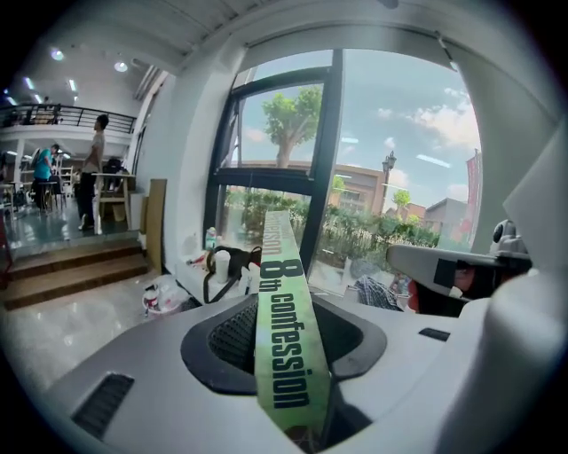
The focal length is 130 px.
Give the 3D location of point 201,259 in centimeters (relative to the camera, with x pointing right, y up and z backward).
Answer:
(-59.0, -22.7, -87.1)

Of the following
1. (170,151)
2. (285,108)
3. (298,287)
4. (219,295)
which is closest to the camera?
(298,287)

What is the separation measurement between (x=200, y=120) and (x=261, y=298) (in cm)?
127.8

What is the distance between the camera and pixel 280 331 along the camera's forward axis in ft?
0.247

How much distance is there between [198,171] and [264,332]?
1192mm

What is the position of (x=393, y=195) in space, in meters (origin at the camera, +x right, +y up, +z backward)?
(0.598, 0.176, -0.591)

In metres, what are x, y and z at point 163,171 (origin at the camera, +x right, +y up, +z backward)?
(-1.134, 0.541, -0.973)

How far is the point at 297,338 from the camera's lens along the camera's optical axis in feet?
0.229

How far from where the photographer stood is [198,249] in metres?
1.055

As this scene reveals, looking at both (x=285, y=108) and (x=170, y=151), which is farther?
(x=170, y=151)

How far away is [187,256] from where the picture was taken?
3.109ft

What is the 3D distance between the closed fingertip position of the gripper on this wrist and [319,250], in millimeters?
780

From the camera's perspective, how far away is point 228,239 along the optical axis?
121.0cm

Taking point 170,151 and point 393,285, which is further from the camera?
point 170,151

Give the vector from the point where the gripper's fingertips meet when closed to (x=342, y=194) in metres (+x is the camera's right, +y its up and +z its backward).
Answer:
(0.336, 0.248, -0.616)

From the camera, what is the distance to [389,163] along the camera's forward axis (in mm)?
566

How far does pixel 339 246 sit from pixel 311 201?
0.339m

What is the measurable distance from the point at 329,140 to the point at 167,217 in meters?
1.361

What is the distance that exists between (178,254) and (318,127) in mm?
1337

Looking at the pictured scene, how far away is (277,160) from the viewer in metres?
0.869

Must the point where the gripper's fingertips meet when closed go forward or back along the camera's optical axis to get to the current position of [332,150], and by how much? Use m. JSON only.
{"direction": "forward", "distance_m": 0.504}

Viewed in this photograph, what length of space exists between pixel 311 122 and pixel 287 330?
1.001 meters

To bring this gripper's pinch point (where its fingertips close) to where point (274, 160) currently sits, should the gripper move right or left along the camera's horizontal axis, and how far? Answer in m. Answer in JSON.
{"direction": "left", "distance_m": 0.064}

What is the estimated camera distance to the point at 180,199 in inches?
33.74

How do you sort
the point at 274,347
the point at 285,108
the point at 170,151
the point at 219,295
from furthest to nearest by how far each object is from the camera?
the point at 170,151 → the point at 285,108 → the point at 219,295 → the point at 274,347

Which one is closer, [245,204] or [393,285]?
[393,285]

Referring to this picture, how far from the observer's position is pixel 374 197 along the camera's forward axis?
0.644 metres
